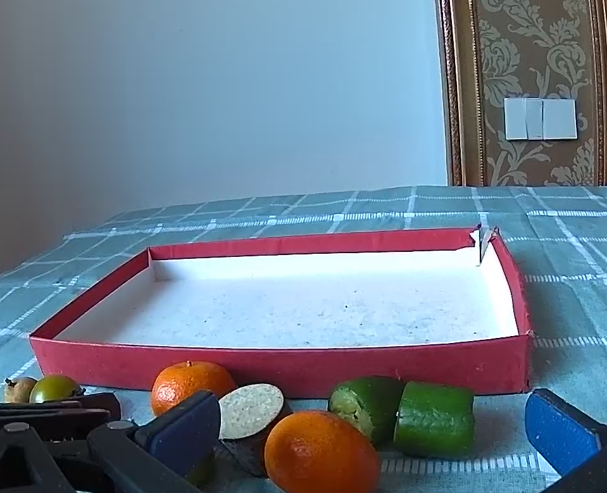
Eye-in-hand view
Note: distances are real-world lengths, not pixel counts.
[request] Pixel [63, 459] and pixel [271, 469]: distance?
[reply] 10cm.
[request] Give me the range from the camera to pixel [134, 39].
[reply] 91cm.
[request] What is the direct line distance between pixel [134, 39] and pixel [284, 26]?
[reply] 33cm.
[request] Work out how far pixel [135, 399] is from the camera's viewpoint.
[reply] 26cm.
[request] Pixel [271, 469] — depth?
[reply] 16cm.
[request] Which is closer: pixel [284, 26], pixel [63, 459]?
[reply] Pixel [63, 459].
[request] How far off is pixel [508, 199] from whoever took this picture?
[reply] 61cm.
